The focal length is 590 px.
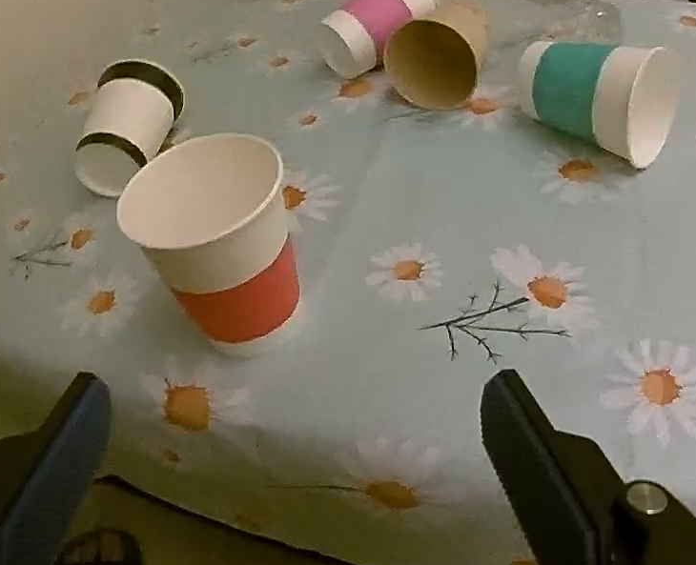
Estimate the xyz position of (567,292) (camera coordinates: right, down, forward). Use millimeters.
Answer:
(110, 6, 279)

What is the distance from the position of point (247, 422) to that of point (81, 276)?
0.168 meters

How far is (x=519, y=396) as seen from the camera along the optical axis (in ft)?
0.349

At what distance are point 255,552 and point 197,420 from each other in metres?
0.429

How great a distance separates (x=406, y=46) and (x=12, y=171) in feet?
1.215

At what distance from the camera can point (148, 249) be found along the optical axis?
0.728 feet

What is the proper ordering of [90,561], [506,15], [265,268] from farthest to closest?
[90,561], [506,15], [265,268]

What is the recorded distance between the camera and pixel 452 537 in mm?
257

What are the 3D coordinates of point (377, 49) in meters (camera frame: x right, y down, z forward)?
(0.025, -0.182, 0.435)

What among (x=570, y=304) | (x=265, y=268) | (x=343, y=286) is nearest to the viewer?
(x=265, y=268)

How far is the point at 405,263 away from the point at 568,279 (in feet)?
0.285

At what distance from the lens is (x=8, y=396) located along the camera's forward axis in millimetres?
356

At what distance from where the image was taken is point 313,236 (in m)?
0.340

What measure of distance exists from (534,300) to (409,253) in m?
0.074

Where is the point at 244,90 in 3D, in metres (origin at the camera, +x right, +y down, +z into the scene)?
(-0.089, -0.166, 0.484)

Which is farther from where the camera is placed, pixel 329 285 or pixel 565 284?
pixel 329 285

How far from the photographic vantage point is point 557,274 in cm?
28.8

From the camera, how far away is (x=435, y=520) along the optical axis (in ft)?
0.813

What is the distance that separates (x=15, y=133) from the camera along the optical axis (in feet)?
1.734

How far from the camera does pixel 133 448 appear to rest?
1.053 ft

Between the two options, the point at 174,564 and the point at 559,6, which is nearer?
the point at 559,6

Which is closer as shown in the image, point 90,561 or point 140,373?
point 140,373

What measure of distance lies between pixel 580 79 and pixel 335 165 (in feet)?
0.554
